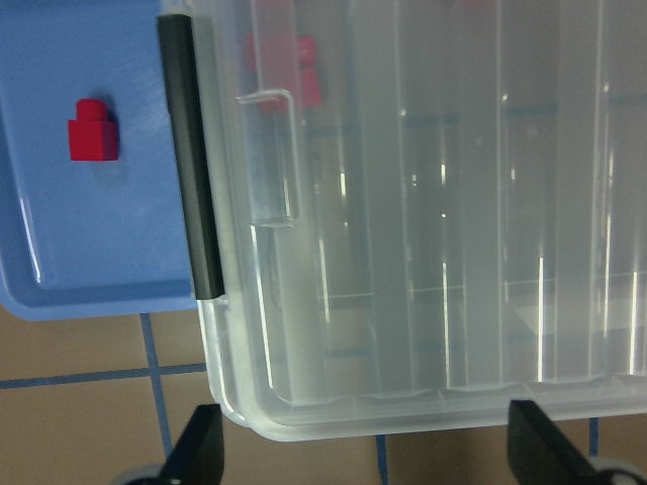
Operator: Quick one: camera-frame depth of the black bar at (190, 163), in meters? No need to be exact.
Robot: Approximately 0.29 m
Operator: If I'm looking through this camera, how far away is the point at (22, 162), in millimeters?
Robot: Approximately 467 mm
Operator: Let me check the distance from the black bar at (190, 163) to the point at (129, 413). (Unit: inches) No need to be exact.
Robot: Approximately 14 in
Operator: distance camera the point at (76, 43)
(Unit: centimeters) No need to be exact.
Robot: Approximately 44 cm
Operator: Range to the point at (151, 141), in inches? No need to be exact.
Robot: Approximately 18 in
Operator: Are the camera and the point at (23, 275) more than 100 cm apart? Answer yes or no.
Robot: No
